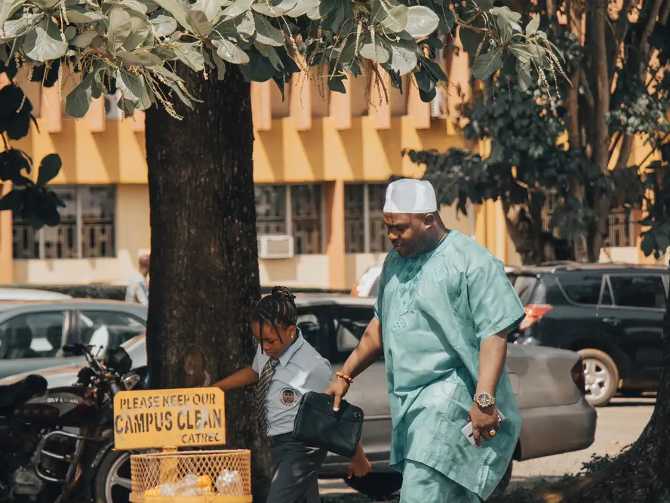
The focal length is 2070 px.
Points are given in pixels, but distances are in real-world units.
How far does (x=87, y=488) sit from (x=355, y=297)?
3499 mm

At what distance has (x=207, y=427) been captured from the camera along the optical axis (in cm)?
875

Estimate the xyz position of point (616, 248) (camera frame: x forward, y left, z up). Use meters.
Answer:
(50.31, -6.86, 0.08)

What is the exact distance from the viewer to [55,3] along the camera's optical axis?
6.95m

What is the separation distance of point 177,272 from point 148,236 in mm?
38515

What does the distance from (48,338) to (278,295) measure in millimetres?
10861

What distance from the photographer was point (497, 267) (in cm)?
806

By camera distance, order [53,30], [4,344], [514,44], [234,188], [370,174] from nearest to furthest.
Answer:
[53,30] → [514,44] → [234,188] → [4,344] → [370,174]

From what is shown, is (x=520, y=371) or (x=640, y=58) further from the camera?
(x=640, y=58)

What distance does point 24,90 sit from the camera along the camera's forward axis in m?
11.8

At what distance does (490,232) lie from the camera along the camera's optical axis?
49.5 meters

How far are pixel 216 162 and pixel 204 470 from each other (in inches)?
147

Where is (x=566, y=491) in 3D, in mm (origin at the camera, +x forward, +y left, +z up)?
(11921, -1335, -1382)

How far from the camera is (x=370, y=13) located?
7673 millimetres

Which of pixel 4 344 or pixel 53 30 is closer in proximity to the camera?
pixel 53 30

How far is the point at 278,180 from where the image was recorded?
49.8m

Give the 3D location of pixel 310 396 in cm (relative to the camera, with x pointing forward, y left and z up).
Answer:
(863, 10, -60)

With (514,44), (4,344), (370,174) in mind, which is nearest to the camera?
(514,44)

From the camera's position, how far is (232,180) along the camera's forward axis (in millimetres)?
11784

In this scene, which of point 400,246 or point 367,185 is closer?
point 400,246

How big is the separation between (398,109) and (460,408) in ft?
136

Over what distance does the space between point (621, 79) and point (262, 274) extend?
20.6 m

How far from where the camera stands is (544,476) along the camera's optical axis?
52.0ft
